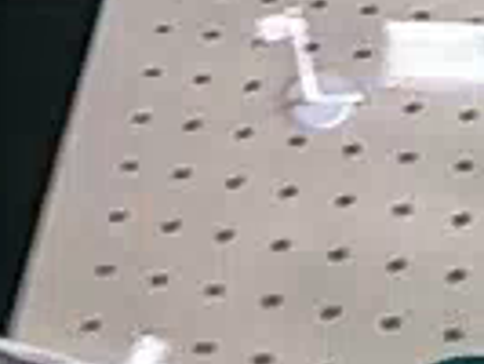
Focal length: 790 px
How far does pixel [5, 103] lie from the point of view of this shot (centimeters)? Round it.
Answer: 48 centimeters
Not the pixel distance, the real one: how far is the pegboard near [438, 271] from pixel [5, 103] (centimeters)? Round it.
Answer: 27 centimeters
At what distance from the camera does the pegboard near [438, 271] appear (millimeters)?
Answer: 409 millimeters
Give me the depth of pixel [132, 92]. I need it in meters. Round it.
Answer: 0.45 meters
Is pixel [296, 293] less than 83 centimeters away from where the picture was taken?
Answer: Yes
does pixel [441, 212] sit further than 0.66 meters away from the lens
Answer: No
